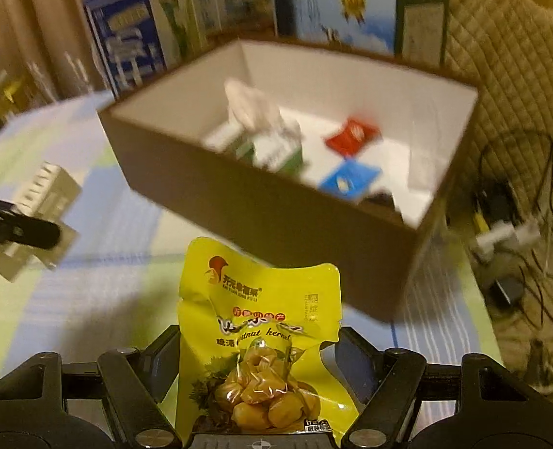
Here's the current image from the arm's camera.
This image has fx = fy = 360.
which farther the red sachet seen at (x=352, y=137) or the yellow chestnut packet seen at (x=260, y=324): the red sachet
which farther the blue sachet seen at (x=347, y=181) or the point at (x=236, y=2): the point at (x=236, y=2)
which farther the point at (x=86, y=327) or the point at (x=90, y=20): the point at (x=90, y=20)
